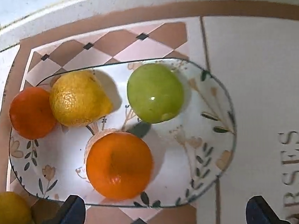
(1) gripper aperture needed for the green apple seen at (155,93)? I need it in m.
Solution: My estimate is 0.054 metres.
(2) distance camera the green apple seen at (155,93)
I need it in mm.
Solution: Maybe 196 millimetres.
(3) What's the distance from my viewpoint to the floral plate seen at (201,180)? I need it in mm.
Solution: Close to 204 millimetres.
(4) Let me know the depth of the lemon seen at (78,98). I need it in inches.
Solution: Somewhere near 7.9 inches.
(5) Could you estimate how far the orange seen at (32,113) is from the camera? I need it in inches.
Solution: The depth is 8.3 inches.
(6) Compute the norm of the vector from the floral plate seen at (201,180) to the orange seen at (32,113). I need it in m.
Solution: It comes to 0.195 metres.
